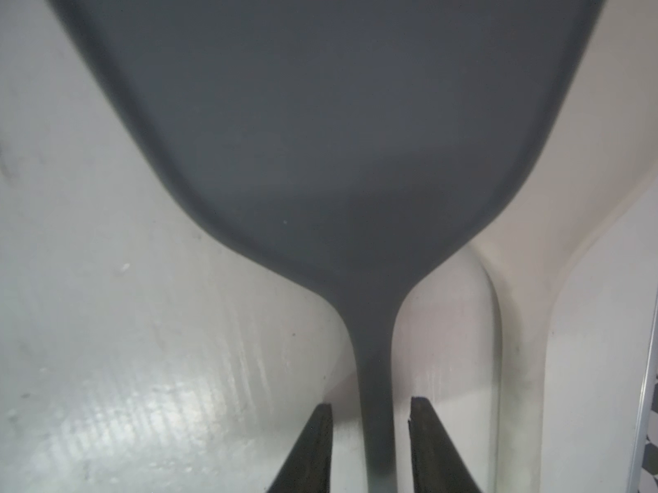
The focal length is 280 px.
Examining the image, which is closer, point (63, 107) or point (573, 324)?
point (63, 107)

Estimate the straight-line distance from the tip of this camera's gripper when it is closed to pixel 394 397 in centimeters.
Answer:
1.3

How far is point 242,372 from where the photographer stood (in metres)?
0.087

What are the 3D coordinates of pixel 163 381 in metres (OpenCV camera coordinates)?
(-0.048, 0.037, 0.083)

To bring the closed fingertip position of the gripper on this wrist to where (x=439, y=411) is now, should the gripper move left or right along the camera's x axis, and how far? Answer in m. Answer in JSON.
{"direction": "right", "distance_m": 0.030}

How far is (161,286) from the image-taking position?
0.079 m

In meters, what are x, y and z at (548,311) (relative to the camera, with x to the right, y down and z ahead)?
(0.081, 0.022, 0.096)

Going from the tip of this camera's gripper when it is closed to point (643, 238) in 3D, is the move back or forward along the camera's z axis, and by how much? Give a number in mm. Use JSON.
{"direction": "forward", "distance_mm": 19}

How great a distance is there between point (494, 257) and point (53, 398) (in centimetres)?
13.4

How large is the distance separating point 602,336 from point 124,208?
0.607 feet

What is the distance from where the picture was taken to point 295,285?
0.085m

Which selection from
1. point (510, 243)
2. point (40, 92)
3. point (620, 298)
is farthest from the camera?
point (620, 298)

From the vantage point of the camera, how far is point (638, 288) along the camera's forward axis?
115 millimetres

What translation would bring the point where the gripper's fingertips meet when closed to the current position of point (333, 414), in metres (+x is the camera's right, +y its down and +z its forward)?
(-0.010, 0.000, 0.001)

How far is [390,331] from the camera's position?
83mm

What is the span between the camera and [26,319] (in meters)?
0.075

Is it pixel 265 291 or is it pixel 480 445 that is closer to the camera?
pixel 265 291

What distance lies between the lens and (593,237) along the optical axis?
0.098 meters

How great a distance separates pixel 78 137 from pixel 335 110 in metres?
0.062

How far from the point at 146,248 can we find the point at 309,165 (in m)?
0.048

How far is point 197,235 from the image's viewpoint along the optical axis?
0.251ft

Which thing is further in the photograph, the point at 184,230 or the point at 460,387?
the point at 460,387

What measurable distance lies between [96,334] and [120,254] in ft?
0.071

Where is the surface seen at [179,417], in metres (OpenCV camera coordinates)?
(-0.045, 0.049, 0.085)

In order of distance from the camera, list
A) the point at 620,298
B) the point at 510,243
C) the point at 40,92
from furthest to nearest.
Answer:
the point at 620,298, the point at 510,243, the point at 40,92

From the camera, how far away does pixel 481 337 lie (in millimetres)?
98

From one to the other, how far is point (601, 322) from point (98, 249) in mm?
187
